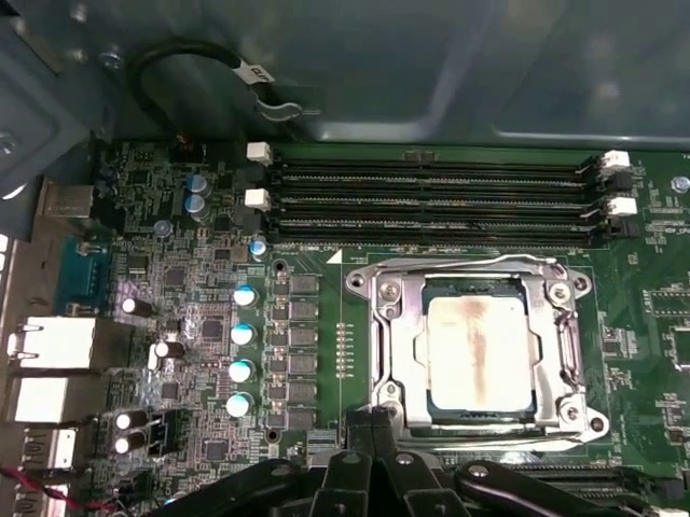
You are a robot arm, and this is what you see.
The actual distance between the metal cpu cover at (552,354) and pixel (71,57) is close to 8 inches.
Looking through the camera, the metal cpu cover at (552,354) is about 7 inches away.
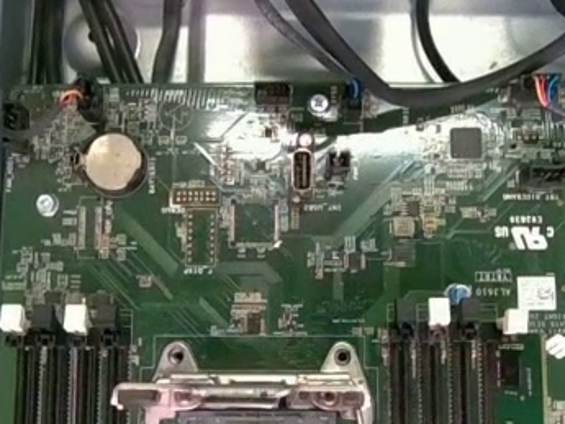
The actual distance between pixel (367,126) and pixel (182,180) is close to 3 inches.
Looking through the camera, pixel (328,305) is about 9 inches away.
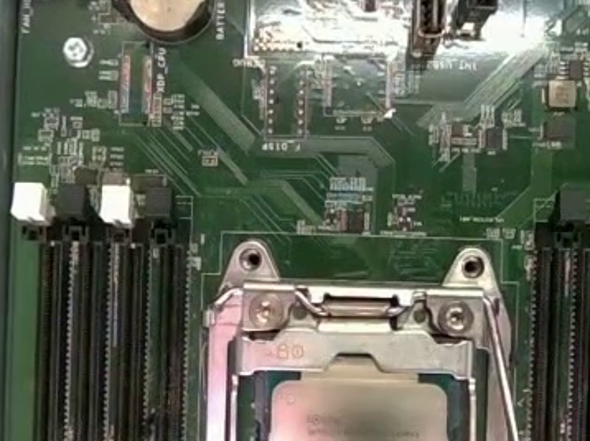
The actual distance between pixel (266,68) and the metal cpu cover at (358,316) is close to 3 inches.
Looking through the camera, the metal cpu cover at (358,316) is about 6 inches away.
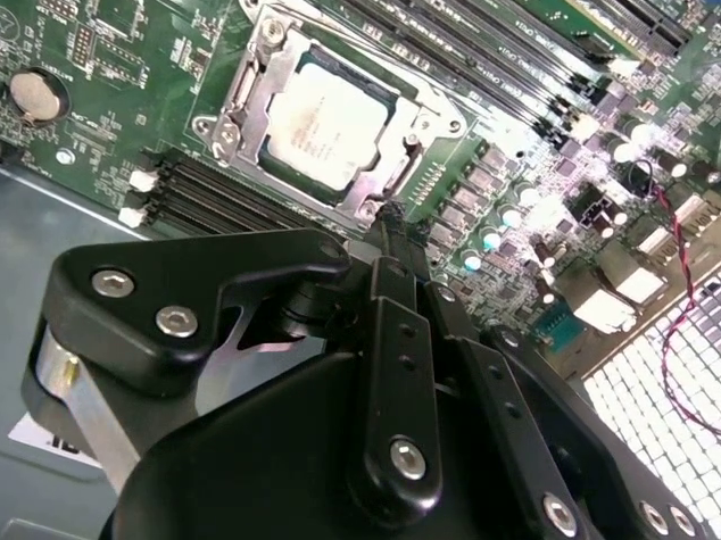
The actual distance between the green motherboard at (134,66) and the coin battery at (38,98) is close to 2 inches.
Looking through the camera, the cpu cover at (253,96) is about 7 inches away.
